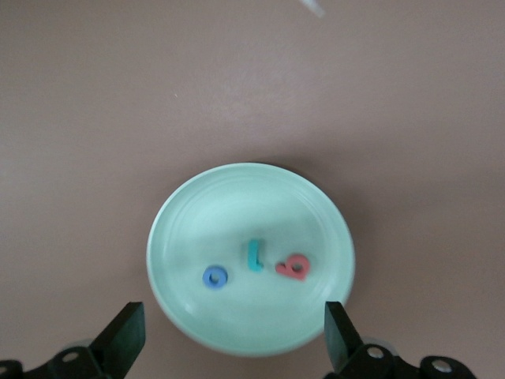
### Would the hand remain short of the green plate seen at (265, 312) following a 20cm forward move along its axis? Answer yes or no.
no

### Right or left: which way to slide the gripper toward the green plate?
right

